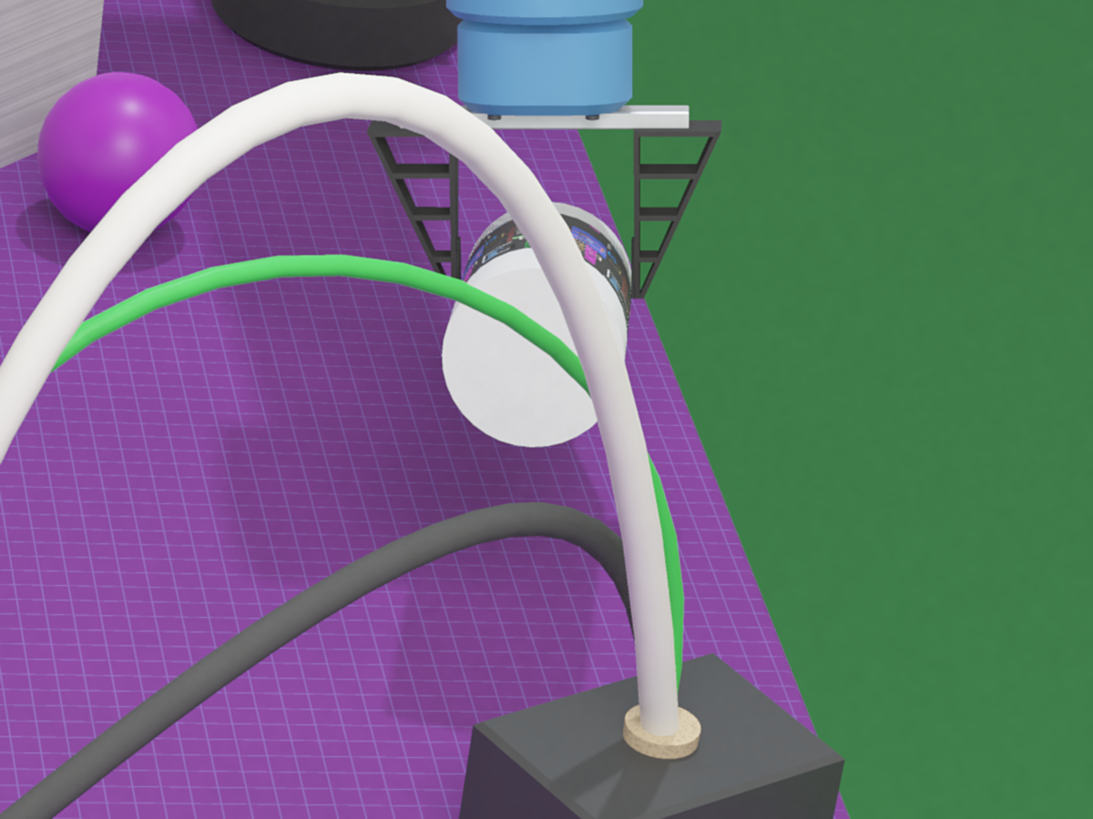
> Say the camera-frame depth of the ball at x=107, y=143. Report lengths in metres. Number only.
1.88
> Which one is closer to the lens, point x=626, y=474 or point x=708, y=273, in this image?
point x=626, y=474
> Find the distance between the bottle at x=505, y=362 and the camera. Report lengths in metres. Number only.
1.63
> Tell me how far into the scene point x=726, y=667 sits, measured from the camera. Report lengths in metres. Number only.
1.61
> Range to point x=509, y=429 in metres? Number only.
1.64
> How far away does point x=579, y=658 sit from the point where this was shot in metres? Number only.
1.70
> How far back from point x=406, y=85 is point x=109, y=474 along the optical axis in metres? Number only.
0.42
